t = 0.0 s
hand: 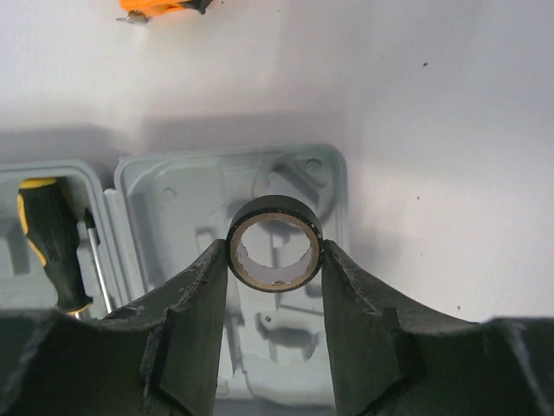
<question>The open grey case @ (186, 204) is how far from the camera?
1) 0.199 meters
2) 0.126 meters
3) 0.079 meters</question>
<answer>1</answer>
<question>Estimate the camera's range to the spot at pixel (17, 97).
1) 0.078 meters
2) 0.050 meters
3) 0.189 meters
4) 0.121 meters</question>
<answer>3</answer>
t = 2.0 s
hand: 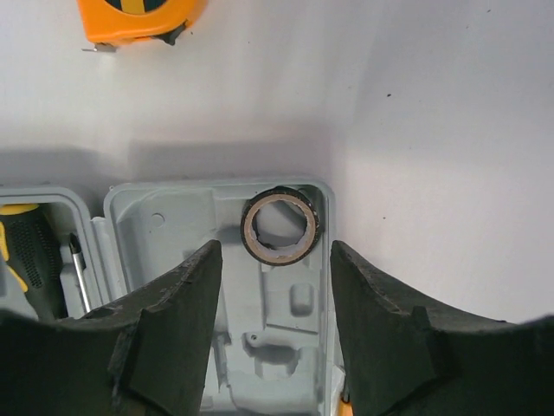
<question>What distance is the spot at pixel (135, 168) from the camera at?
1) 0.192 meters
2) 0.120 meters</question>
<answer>1</answer>
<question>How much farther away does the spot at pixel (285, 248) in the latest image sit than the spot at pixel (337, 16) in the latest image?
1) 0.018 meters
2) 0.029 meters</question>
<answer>2</answer>
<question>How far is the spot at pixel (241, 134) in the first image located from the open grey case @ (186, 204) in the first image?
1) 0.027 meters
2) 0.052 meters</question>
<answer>2</answer>
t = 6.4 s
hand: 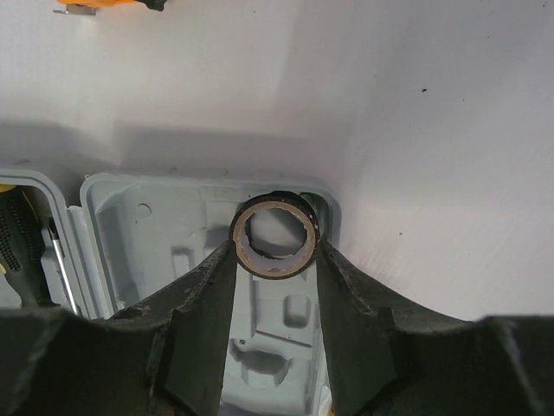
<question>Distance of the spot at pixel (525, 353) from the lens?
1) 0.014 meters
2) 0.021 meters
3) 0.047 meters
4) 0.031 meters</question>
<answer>4</answer>
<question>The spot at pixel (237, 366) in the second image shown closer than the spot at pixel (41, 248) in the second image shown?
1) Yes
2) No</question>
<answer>2</answer>
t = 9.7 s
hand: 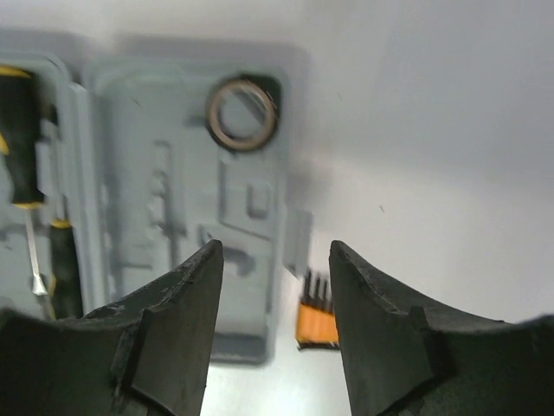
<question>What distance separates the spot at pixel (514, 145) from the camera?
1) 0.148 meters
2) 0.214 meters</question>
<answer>2</answer>
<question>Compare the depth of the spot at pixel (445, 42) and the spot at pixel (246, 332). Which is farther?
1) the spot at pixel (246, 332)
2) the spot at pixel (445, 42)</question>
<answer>1</answer>
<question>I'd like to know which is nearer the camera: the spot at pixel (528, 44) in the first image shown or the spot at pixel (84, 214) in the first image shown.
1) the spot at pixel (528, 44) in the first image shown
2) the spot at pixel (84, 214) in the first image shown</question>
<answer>1</answer>
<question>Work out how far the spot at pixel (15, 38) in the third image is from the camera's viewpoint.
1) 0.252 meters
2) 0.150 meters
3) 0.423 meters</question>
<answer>2</answer>
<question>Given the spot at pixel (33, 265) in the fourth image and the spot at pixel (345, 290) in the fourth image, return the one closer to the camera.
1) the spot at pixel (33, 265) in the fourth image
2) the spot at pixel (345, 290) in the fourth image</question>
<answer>2</answer>
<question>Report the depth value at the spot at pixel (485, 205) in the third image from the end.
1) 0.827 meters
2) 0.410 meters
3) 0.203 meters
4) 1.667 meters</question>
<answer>3</answer>
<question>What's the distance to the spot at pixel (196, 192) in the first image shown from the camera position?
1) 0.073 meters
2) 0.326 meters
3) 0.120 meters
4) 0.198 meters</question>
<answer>4</answer>
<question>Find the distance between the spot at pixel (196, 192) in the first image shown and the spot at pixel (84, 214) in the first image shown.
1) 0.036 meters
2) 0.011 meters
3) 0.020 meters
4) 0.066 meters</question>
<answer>4</answer>
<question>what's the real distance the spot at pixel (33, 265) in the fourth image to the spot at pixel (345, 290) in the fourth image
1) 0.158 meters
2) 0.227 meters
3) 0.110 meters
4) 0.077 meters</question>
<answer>2</answer>
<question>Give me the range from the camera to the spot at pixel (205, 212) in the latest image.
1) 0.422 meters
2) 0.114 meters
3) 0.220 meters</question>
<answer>3</answer>
